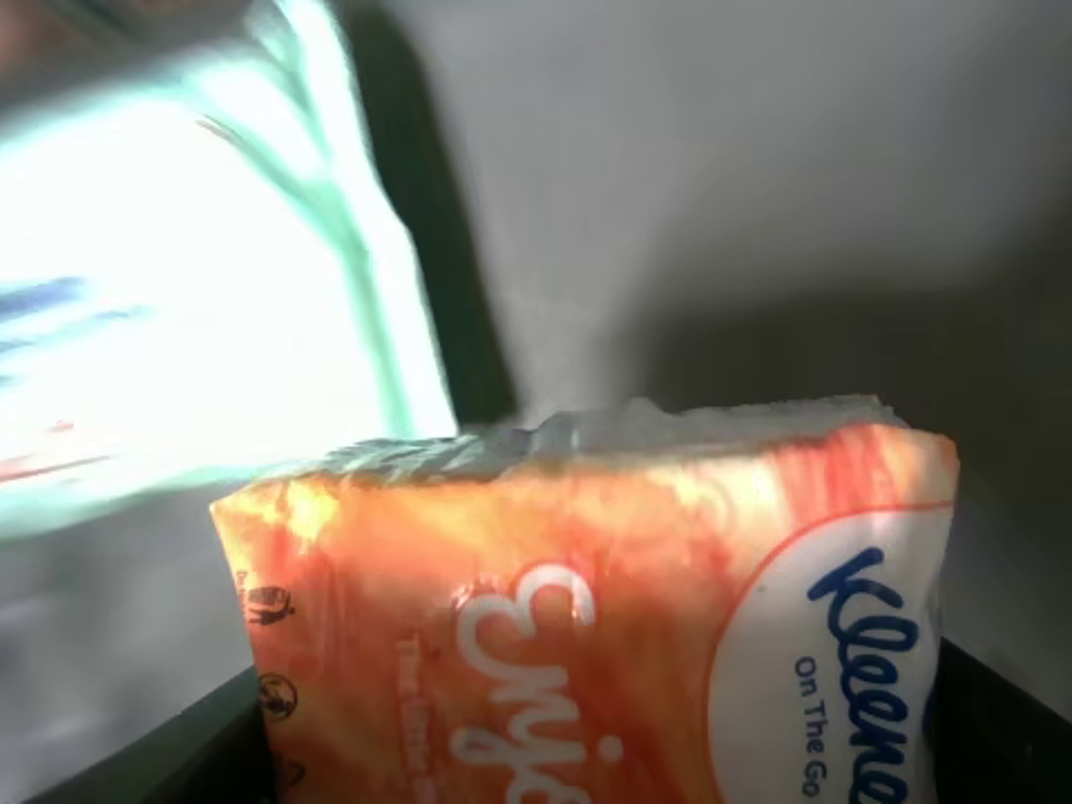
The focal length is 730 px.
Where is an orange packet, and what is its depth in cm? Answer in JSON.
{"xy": [592, 610], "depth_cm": 6.6}
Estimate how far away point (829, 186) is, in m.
0.137
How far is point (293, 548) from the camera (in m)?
0.068
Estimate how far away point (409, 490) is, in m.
0.067
